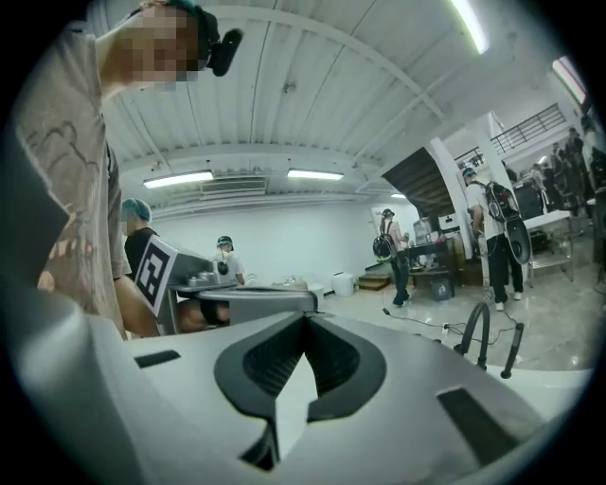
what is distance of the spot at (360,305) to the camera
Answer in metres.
2.4
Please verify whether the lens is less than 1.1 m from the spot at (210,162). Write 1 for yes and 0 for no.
0
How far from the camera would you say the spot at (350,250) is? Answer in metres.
4.0
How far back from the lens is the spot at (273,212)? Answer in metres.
3.4
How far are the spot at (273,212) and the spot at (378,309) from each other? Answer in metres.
3.0
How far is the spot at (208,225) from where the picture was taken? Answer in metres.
2.9
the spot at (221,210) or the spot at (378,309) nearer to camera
spot at (378,309)
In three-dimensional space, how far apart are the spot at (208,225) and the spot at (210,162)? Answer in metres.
1.5
